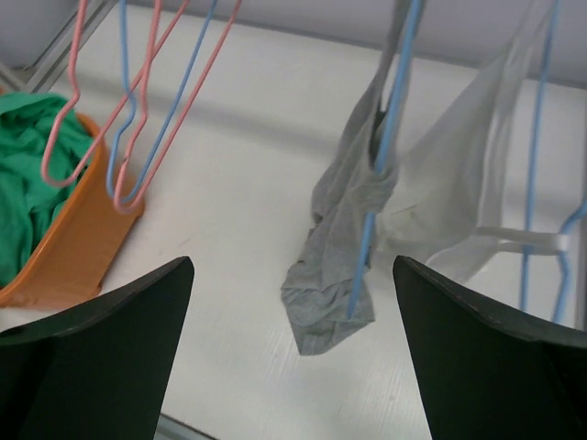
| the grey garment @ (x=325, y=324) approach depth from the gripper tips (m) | 0.123 |
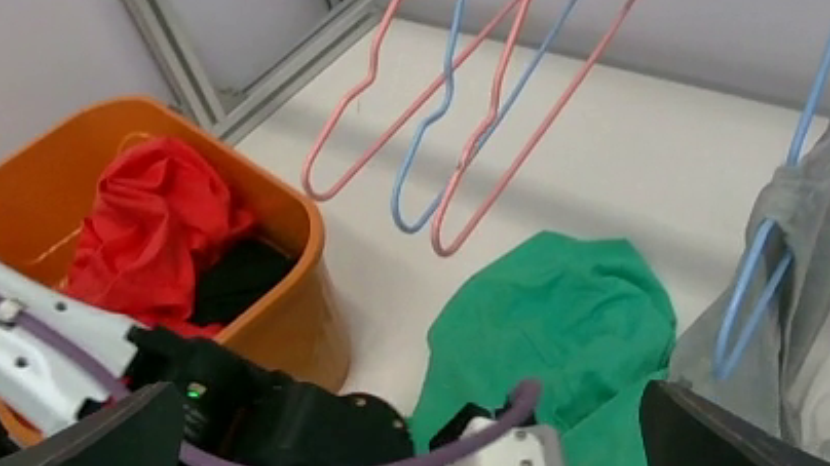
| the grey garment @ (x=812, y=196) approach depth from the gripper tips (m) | 0.139 |
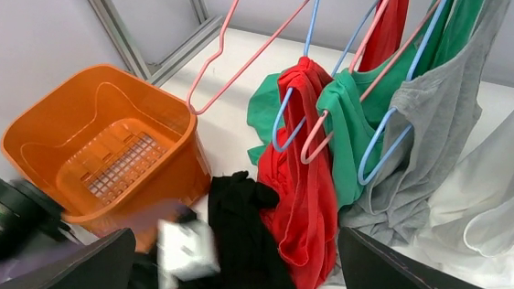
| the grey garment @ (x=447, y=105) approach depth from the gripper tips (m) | 0.215 |
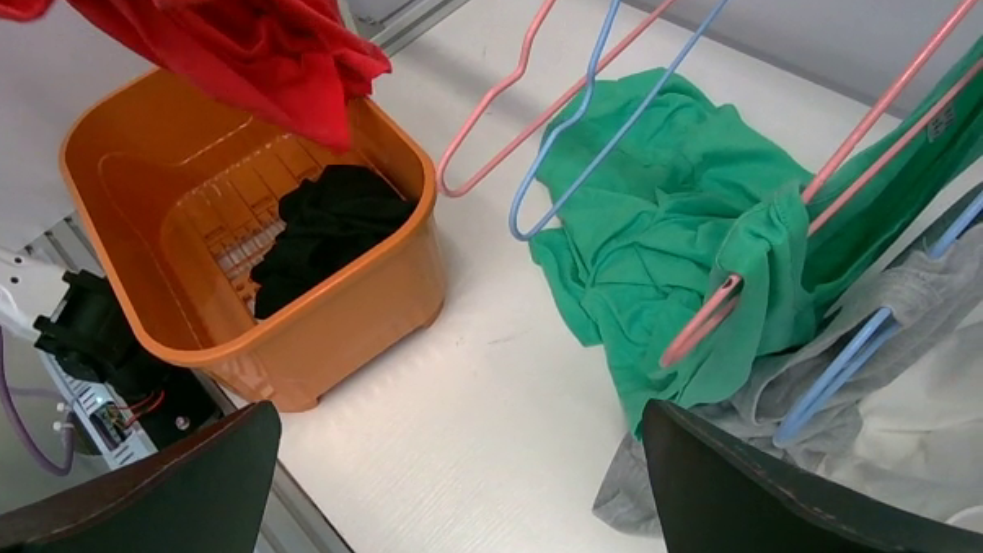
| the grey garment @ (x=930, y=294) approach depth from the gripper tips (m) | 0.071 |
